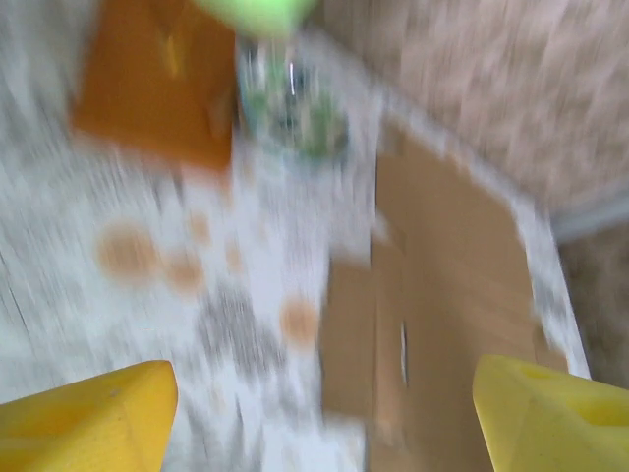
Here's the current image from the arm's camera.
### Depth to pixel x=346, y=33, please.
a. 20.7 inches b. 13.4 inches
a

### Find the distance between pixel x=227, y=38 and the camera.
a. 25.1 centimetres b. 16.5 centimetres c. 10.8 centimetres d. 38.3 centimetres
d

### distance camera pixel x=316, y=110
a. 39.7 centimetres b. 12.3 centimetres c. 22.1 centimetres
a

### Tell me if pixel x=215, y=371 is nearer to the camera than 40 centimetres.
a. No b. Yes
b

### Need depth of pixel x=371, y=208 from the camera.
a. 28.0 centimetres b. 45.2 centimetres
b

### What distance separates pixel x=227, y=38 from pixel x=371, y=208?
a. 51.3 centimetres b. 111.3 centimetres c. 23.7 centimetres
c

